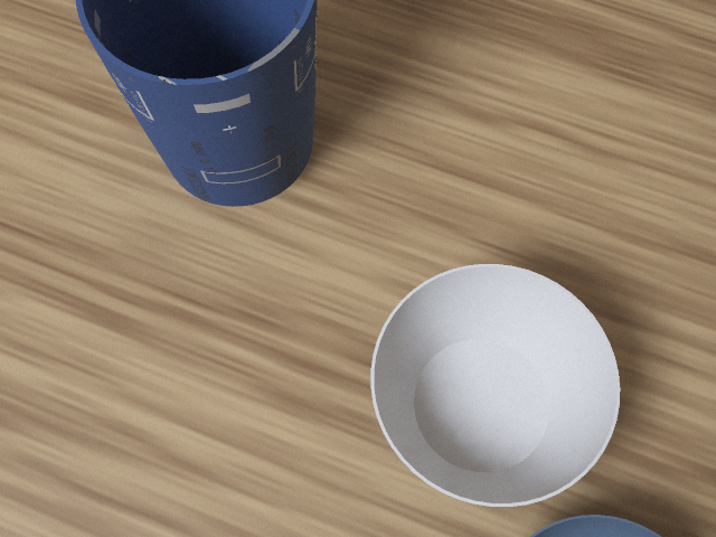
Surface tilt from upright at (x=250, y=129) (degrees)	4
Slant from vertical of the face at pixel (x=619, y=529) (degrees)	16
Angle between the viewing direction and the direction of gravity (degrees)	21
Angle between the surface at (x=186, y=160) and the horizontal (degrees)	86
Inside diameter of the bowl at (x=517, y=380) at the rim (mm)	103
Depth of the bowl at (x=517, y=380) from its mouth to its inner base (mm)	47
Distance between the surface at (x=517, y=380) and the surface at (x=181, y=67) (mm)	236
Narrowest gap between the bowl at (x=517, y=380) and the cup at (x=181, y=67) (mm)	94
